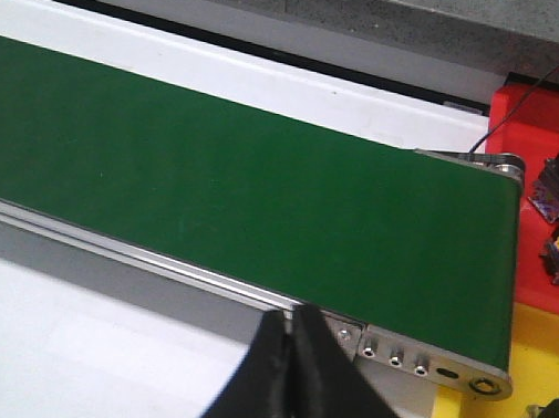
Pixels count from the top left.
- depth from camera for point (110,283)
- It's 15.2in away.
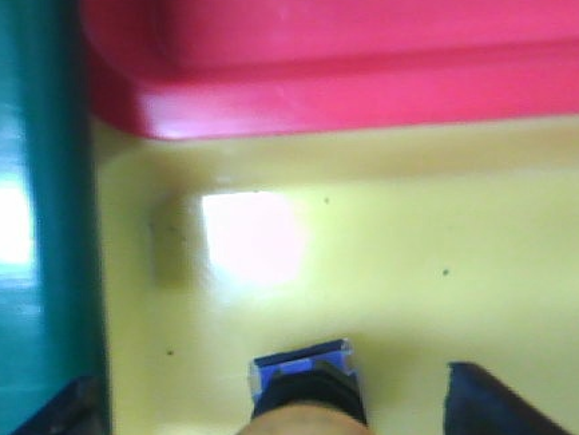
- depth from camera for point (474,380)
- It's 4.1in away.
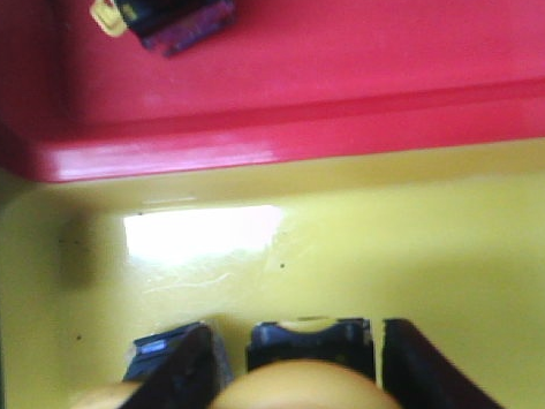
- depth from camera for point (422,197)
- It's 8.7in away.
